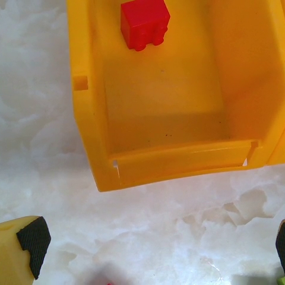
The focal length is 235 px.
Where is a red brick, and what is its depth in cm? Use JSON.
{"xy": [145, 23], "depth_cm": 16.7}
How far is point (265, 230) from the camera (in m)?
0.199
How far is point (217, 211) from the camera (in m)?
0.194
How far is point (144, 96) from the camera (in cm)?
19.3
